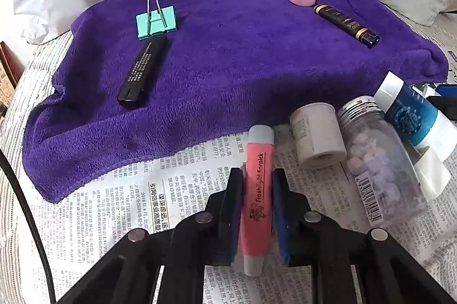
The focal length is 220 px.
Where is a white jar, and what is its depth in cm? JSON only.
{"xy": [318, 132], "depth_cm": 11.5}
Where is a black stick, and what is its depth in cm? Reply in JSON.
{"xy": [141, 69], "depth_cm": 15.4}
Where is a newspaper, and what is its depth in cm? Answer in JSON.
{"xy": [134, 193], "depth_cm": 11.7}
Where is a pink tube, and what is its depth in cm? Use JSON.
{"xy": [257, 193], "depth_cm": 11.3}
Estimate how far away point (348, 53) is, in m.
0.188
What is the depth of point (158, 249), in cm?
6.6
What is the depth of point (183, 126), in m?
0.117
